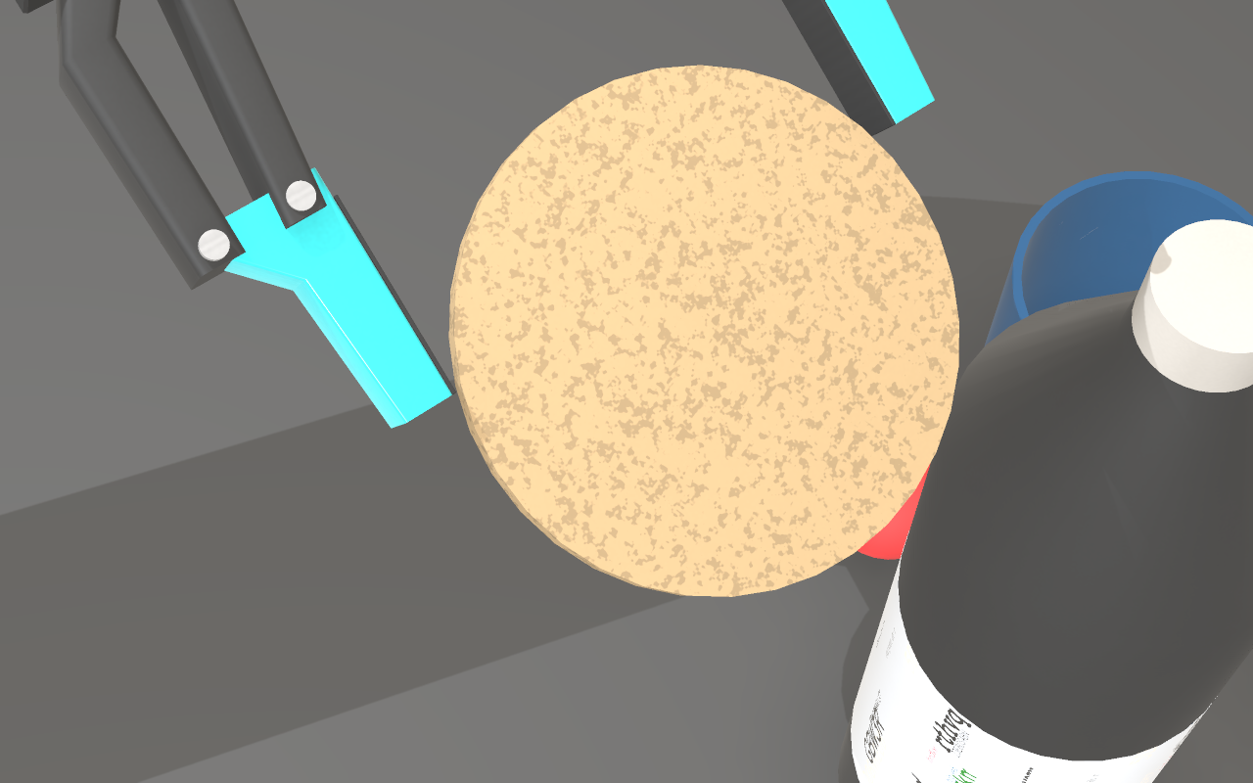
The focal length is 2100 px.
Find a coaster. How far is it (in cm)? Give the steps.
Location: (704, 332)
Edges: (585, 94), (823, 570)
Span in pixels = √((823 - 585)² + (570 - 94)²) = 532 px
Real span ≈ 8.6 cm
Depth = focal length × real span / span in pixels = 2100 × 8.6 / 532 = 33.9 cm
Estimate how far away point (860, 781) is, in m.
0.64
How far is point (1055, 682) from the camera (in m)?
0.48
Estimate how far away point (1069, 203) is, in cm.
67.4
